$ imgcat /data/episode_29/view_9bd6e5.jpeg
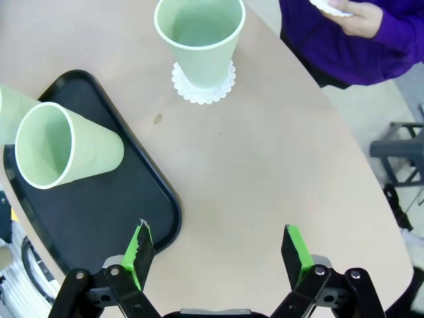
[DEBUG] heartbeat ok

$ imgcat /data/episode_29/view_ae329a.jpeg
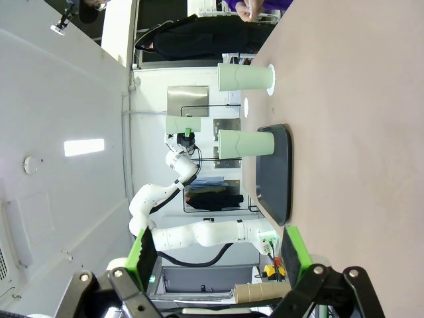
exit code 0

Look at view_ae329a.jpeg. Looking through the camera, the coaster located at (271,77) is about 0.65 m away.
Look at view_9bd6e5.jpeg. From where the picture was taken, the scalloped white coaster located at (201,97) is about 0.35 m away.
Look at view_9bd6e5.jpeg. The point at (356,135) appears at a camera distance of 1.20 m.
